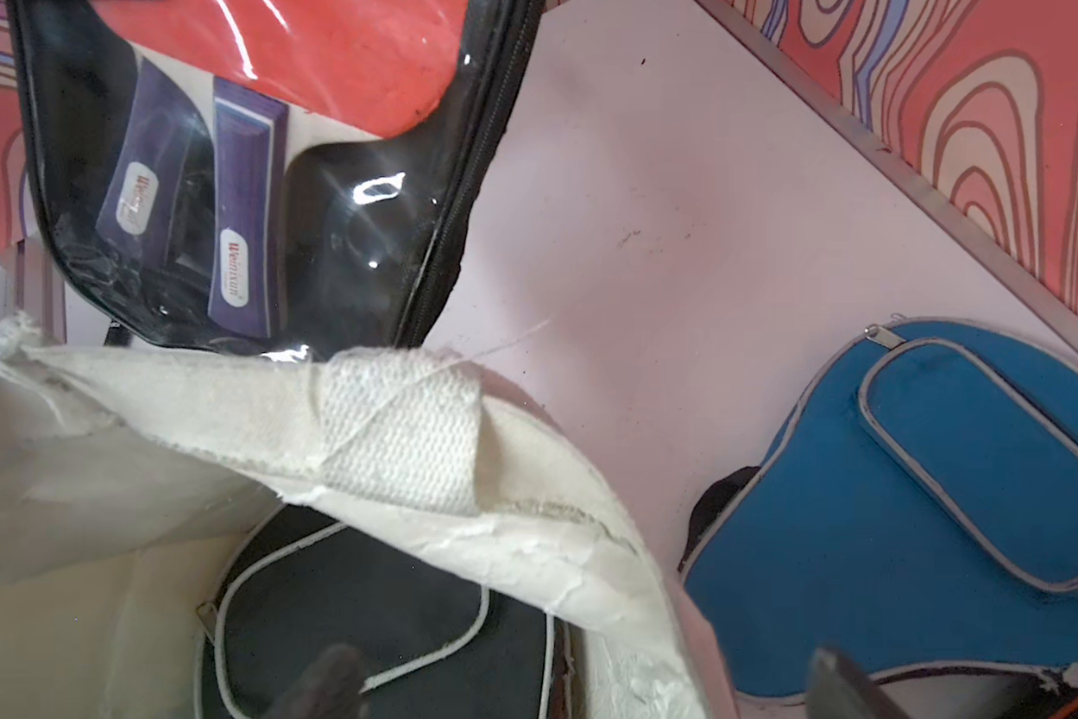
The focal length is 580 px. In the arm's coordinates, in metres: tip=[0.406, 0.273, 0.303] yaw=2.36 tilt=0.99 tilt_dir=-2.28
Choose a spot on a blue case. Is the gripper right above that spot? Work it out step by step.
Blue case: at (948, 529)
Going straight down, the gripper lands at: (632, 703)
Error right in the picture ≈ 0.186 m
Error up in the picture ≈ 0.083 m
Picture right, in the arm's axes = (cos(yaw), sin(yaw)) = (cos(2.36), sin(2.36)) = (-0.710, 0.704)
Picture up, in the arm's axes = (-sin(yaw), cos(yaw)) = (-0.704, -0.710)
Move = error right · picture right + error up · picture up = 0.186 · (-0.710, 0.704) + 0.083 · (-0.704, -0.710) = (-0.190, 0.072) m
Goal = tip + move = (0.406, 0.273) + (-0.190, 0.072) = (0.216, 0.345) m
Distance to move = √((-0.190)² + 0.072²) = 0.203 m
Lined up (within 0.02 m)? 0.203 ≥ 0.02, so no
